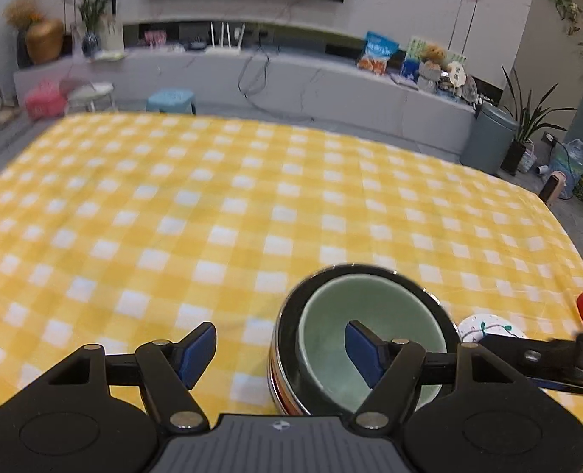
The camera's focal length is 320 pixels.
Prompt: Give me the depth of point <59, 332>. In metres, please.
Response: about 0.237 metres

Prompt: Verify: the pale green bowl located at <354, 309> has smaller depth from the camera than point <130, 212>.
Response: yep

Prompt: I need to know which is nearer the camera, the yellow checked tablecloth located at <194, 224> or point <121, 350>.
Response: point <121, 350>

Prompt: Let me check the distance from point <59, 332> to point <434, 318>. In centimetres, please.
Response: about 32.5 centimetres

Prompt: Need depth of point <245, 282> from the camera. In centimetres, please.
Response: about 32.2 centimetres

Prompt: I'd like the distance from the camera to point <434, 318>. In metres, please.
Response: about 0.189 metres

